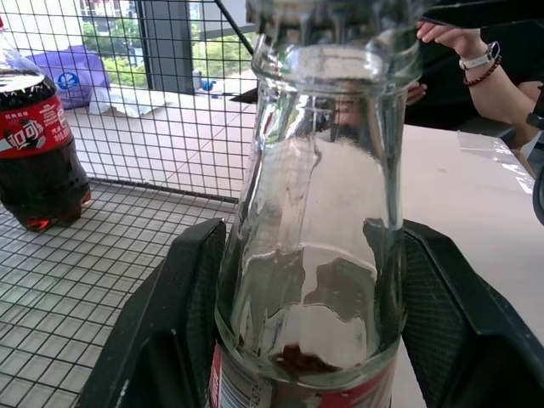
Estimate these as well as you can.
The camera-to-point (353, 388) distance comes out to 7 centimeters.
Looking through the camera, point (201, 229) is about 8 centimeters away.
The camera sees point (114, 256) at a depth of 25 centimeters.
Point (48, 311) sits 21 centimeters from the camera.
